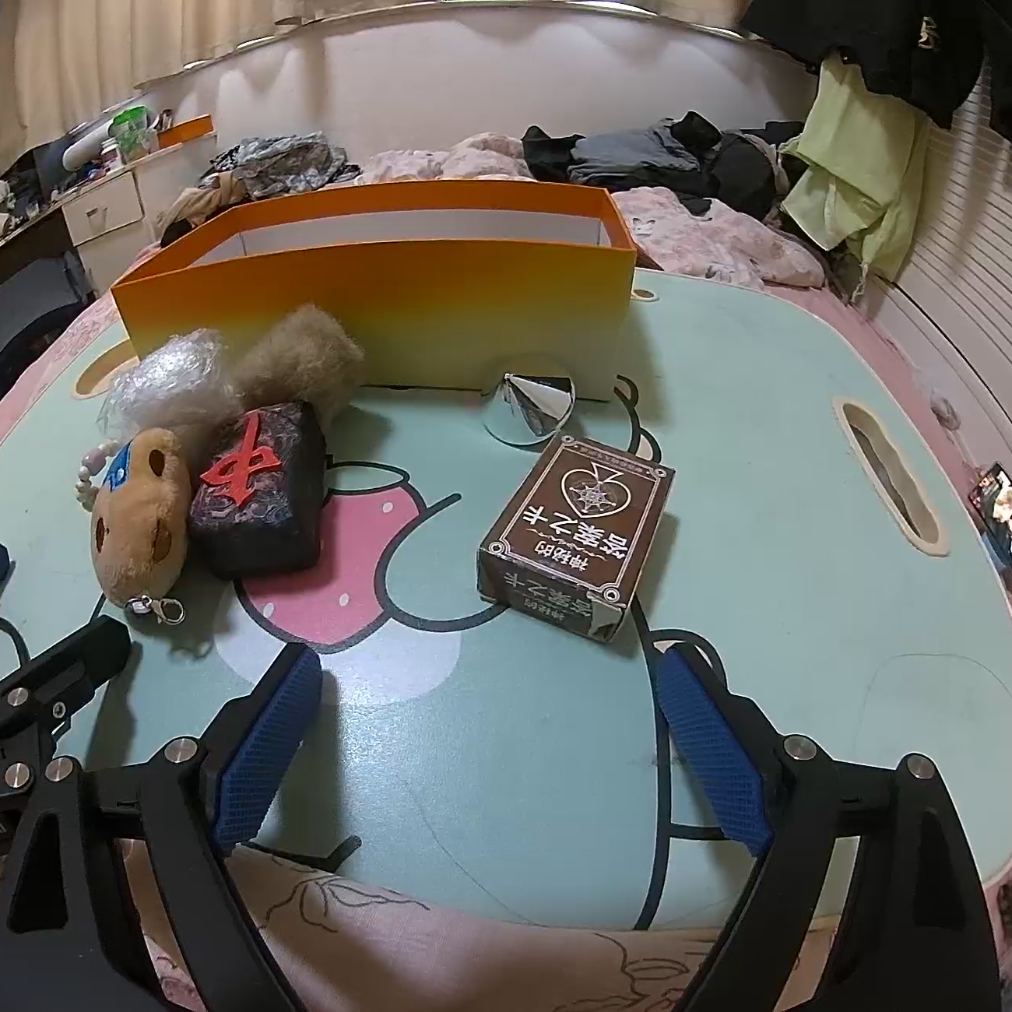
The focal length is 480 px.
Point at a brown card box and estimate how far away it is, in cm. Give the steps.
Pixel: (564, 553)
Edge pixels: (505, 508), (645, 559)
Size in the image = sqrt((645 - 505)**2 + (559 - 508)**2) = 149 px
Real size ~ 3.9 cm
Depth = focal length * real size / size in the image = 480 * 3.9 / 149 = 12.6 cm
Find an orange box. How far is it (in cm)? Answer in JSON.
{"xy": [451, 279], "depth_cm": 15.3}
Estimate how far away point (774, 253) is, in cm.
71.2
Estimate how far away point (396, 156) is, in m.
0.946
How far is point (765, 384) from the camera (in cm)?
20.7
